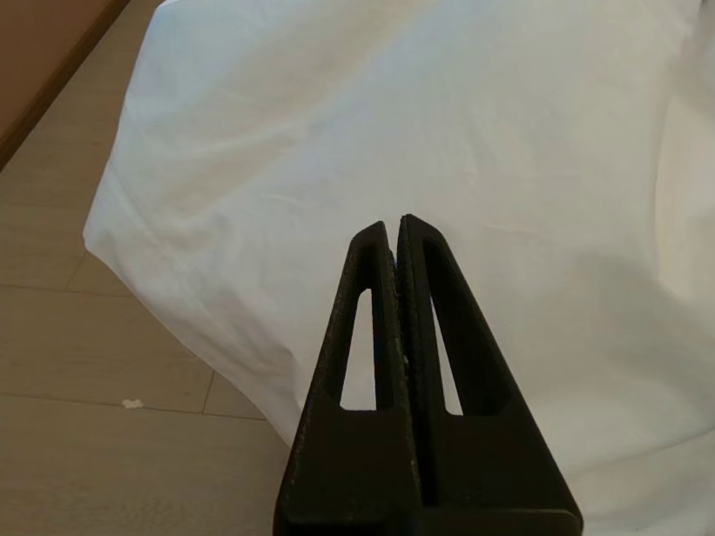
Of the surface at 346,129 and the surface at 71,84, the lower depth value goes to the surface at 346,129.
The camera's distance to the surface at 704,382 comes out to 28.2 cm.
The surface at 290,5 appears at a camera distance of 31.8 cm.
The camera sees the surface at 540,164 at a depth of 26.8 cm.
The distance between the lens and the surface at 338,186 is 29.4 cm.
